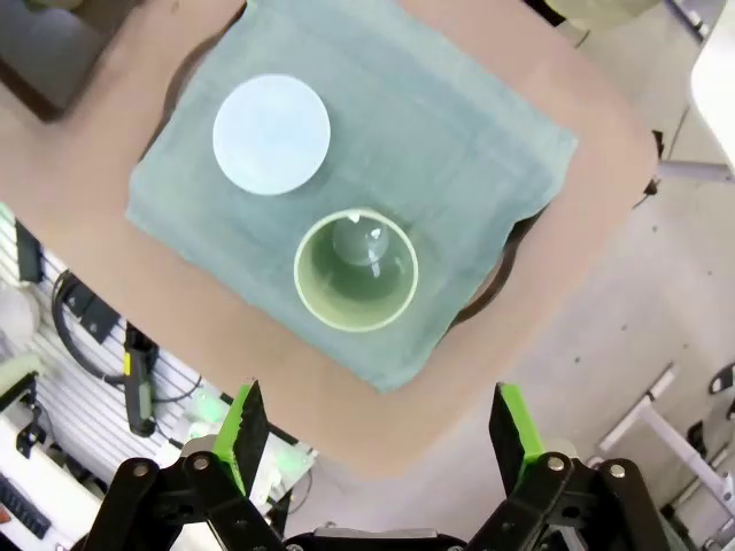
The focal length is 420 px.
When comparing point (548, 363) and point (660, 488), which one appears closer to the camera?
point (548, 363)

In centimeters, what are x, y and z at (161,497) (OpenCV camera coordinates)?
(-5.4, 5.5, 8.9)

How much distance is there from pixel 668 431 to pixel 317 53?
1.705 metres

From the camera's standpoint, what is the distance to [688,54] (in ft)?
3.752

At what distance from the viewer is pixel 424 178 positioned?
0.425 meters

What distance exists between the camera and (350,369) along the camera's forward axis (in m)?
0.493

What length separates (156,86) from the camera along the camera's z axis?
0.401 m

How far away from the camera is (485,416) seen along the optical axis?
1543mm

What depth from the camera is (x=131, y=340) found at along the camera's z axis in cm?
59.9

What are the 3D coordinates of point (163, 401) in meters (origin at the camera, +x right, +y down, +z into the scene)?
(-0.372, 0.208, 0.671)

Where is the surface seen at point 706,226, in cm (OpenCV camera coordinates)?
(141.1, -25.1, 131.1)

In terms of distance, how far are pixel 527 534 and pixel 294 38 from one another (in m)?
0.454

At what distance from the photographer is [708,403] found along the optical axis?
1.562 meters

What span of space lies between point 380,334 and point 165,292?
0.266 metres

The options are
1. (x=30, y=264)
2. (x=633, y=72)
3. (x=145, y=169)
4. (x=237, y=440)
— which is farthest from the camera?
(x=633, y=72)

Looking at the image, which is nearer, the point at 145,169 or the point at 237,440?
the point at 237,440

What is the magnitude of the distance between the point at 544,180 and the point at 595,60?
4.009 feet

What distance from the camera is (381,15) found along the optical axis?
14.50 inches

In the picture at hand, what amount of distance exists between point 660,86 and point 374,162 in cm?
151.7

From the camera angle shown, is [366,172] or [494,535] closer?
[494,535]

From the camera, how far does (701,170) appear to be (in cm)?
64.8

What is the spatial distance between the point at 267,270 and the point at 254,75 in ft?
0.702

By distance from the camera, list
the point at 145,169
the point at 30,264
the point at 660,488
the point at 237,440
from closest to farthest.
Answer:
the point at 237,440
the point at 145,169
the point at 30,264
the point at 660,488
